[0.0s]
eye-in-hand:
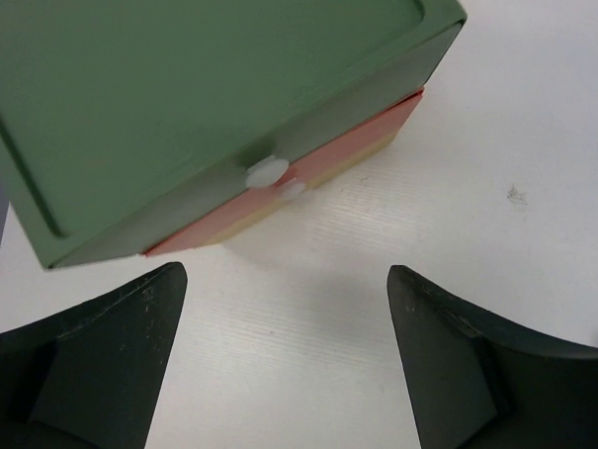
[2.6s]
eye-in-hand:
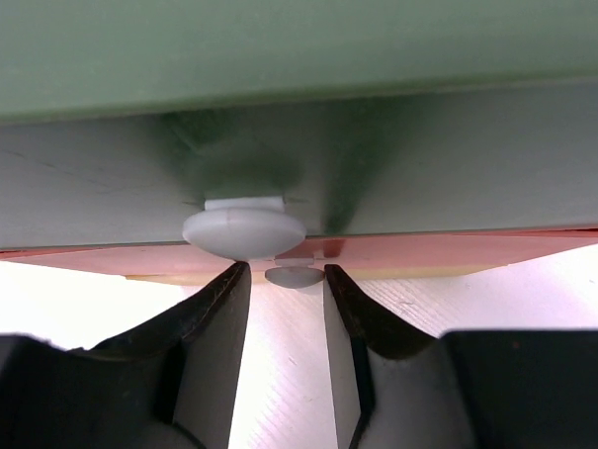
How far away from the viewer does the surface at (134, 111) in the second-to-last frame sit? Roughly 5.8 in from the viewpoint.
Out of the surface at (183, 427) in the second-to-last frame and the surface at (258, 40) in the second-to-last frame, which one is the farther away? That's the surface at (183, 427) in the second-to-last frame.
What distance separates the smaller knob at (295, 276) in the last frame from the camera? The depth is 6.2 in.
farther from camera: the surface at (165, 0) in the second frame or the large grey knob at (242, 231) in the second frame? It's the large grey knob at (242, 231) in the second frame.
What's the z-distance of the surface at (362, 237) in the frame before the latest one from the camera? It's about 13.7 in away.
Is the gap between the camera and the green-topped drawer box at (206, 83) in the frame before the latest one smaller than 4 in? Nope
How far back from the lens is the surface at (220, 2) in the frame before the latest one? Approximately 5.7 in.
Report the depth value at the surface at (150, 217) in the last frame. That's 3.5 in.
